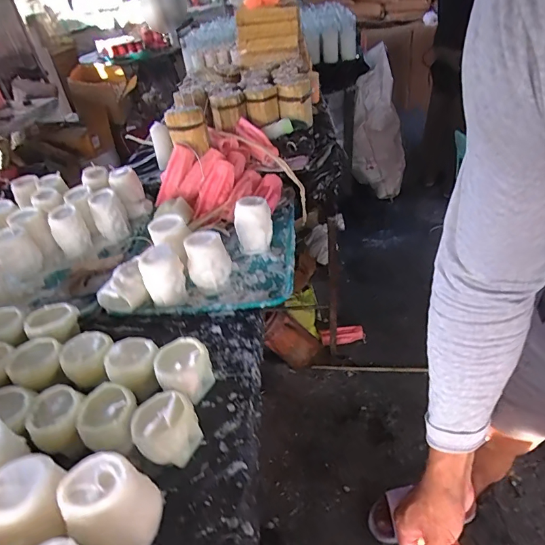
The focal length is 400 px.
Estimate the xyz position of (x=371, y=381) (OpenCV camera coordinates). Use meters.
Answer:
(0.327, 0.362, 1.339)

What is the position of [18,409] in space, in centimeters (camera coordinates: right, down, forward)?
(-32.2, 17.3, 51.2)

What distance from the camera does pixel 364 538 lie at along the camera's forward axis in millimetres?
1001

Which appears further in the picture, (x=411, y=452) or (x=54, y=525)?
(x=411, y=452)

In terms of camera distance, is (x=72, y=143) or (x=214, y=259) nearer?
(x=214, y=259)

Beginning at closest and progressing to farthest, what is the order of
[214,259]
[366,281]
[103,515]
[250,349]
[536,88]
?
[536,88]
[103,515]
[250,349]
[214,259]
[366,281]

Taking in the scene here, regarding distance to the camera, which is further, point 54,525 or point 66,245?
point 66,245

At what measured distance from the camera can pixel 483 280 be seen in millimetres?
415

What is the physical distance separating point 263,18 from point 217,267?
1181 mm

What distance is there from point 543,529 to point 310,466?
575 millimetres

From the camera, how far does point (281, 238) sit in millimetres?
859

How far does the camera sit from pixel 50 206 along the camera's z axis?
817 mm

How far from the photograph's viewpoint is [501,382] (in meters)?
0.455

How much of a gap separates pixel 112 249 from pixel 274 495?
77.7 cm

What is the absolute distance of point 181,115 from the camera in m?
0.925

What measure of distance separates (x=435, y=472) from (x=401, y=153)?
2.087 meters

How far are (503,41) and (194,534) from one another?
0.515 meters

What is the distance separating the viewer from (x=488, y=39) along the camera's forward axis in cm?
25.7

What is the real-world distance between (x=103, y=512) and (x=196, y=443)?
152 millimetres

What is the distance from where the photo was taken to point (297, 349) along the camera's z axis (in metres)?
1.343

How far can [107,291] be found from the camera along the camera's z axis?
0.677 metres

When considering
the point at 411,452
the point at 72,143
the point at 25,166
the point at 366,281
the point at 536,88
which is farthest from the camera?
the point at 72,143

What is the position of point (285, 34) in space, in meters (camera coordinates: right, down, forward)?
(0.046, -0.866, 1.469)
